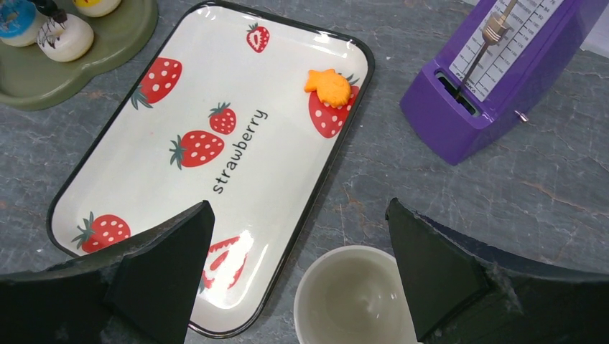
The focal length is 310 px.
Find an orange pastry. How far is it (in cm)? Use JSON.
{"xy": [326, 82], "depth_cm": 34.6}
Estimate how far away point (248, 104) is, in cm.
36.8
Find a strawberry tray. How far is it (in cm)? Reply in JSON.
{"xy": [218, 135], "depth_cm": 35.9}
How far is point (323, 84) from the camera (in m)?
0.35
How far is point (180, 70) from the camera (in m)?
0.40
